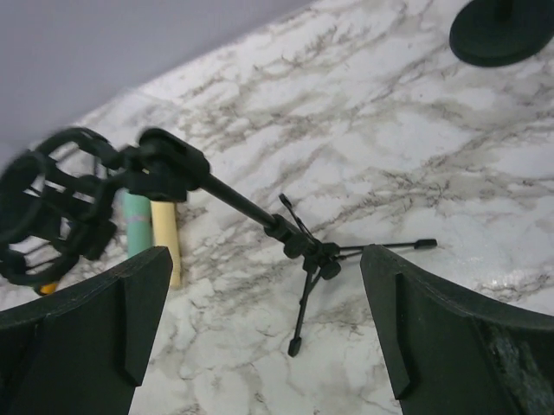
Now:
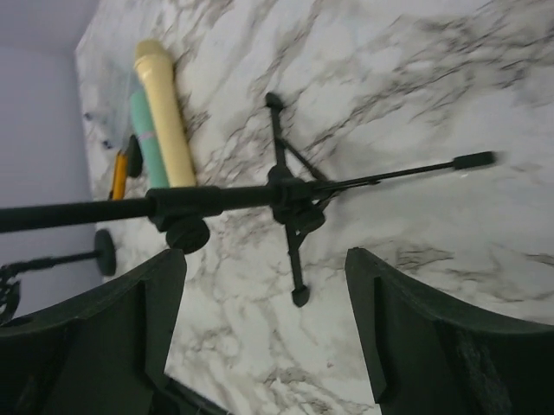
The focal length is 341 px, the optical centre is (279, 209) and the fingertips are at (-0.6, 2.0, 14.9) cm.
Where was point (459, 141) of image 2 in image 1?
[409, 233]
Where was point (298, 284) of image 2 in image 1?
[297, 331]
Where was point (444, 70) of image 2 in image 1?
[397, 196]
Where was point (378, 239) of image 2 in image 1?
[361, 295]
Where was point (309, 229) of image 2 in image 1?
[326, 277]
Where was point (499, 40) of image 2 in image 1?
[424, 185]
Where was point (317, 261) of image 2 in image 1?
[307, 319]
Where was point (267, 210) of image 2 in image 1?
[261, 282]
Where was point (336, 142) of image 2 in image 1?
[326, 232]
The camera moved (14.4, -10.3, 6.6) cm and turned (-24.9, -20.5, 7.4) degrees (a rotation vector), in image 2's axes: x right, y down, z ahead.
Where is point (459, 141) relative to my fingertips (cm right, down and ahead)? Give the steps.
Same point in image 1: (409, 233)
Lens distortion: small
Without the rotation = (409, 233) rotated by (24.9, 20.5, -7.4) degrees = (595, 29)
Shift in x = 595 - 459 = 136 px
Pixels from centre = 595 - 279 = 316 px
Depth = (focal length × move right - pixels from centre × move ahead) / shift = (341 × 14.4 - 316 × 6.6) / 136 = (4910.4 - 2085.6) / 136 = 2824.8 / 136 = 20.8 cm
Right of the camera = (x - centre x) × depth / focal length = (459 - 279) × 20.8 / 341 = 11.0 cm
Down from the camera = (y - centre y) × depth / focal length = (141 - 209) × 20.8 / 341 = -4.1 cm
Offset = (right, down, depth) - fingertips = (11.0, -4.1, 20.8) - (-0.6, 2.0, 14.9) = (11.6, -6.1, 5.9) cm
Would the fingertips close on that exact spot? no
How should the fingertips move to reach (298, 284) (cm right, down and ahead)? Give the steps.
Same point in image 1: (297, 331)
Lens distortion: small
Without the rotation = (297, 331) rotated by (24.9, 20.5, -7.4) degrees = (431, 169)
Shift in x = 431 - 298 = 133 px
Pixels from centre = 431 - 279 = 152 px
Depth = (focal length × move right - pixels from centre × move ahead) / shift = (341 × 14.4 - 152 × 6.6) / 133 = (4910.4 - 1003.2) / 133 = 3907.2 / 133 = 29.4 cm
Right of the camera = (x - centre x) × depth / focal length = (298 - 279) × 29.4 / 341 = 1.6 cm
Down from the camera = (y - centre y) × depth / focal length = (284 - 209) × 29.4 / 341 = 6.5 cm
Offset = (right, down, depth) - fingertips = (1.6, 6.5, 29.4) - (-0.6, 2.0, 14.9) = (2.2, 4.5, 14.5) cm
Would the fingertips close on that exact spot? no
